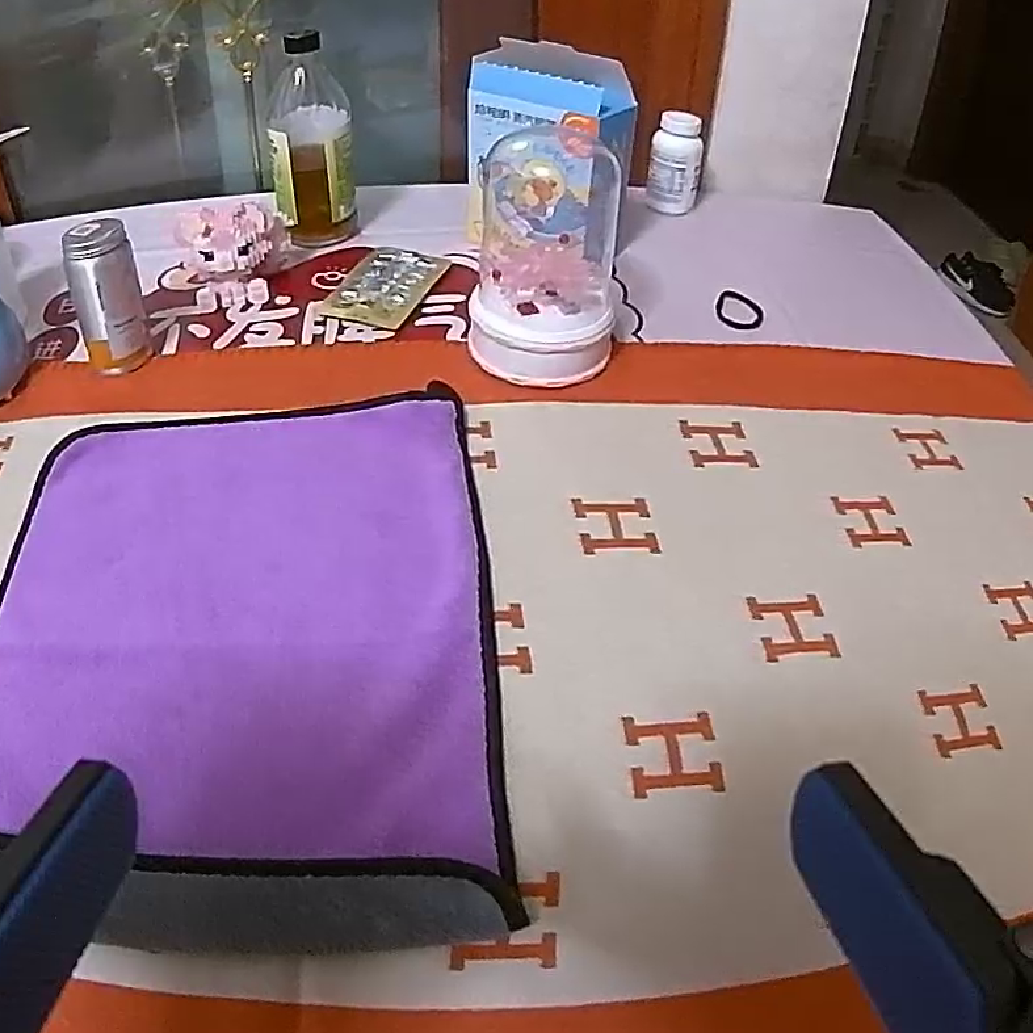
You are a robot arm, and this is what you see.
(1) Looking at the snow globe @ [551, 180], how wide is it?
a. 1.0 inches
b. 1.9 inches
c. 3.5 inches
d. 6.5 inches
Solution: c
(2) Which is closer to the camera if you compare the snow globe @ [551, 180] and the bottle @ [311, 114]?
a. the snow globe
b. the bottle
Solution: a
